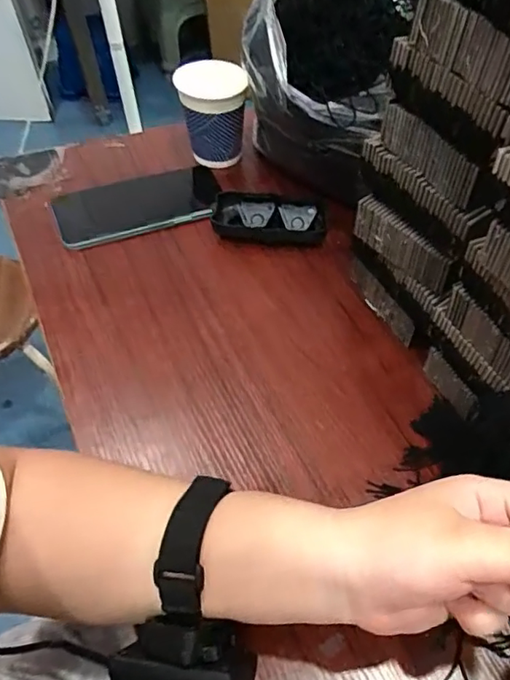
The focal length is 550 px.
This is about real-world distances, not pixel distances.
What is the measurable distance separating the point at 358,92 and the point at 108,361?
1.015 ft

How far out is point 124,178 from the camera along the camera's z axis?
23.31 inches

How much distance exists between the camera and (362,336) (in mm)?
466

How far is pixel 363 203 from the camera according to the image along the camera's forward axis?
1.368ft

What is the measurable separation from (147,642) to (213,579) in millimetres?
52

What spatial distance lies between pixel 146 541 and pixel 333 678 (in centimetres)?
13.6

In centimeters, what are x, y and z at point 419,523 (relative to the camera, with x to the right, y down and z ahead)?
(7.5, 8.3, 23.9)

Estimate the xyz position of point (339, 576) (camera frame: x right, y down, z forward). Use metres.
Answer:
(0.039, 0.108, 0.246)

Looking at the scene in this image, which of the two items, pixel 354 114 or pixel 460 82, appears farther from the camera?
pixel 354 114

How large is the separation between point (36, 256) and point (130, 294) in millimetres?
105

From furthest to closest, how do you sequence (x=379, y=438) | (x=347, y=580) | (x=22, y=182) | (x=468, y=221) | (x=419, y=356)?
(x=22, y=182) → (x=419, y=356) → (x=379, y=438) → (x=468, y=221) → (x=347, y=580)

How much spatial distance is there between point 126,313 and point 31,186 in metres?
0.218

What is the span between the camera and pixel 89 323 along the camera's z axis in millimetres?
477

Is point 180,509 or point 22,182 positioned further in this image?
point 22,182

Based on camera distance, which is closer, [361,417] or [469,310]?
[469,310]

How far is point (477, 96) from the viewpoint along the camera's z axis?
12.10 inches

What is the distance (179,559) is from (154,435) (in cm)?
14.5

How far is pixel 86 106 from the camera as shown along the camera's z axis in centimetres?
202.9

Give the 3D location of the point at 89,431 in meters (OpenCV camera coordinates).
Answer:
(-0.119, 0.068, 0.423)

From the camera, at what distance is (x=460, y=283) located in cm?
36.4

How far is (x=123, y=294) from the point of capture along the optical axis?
0.495 metres

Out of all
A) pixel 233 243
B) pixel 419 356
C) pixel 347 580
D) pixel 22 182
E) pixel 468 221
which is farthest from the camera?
pixel 22 182

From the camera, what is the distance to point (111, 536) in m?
0.302
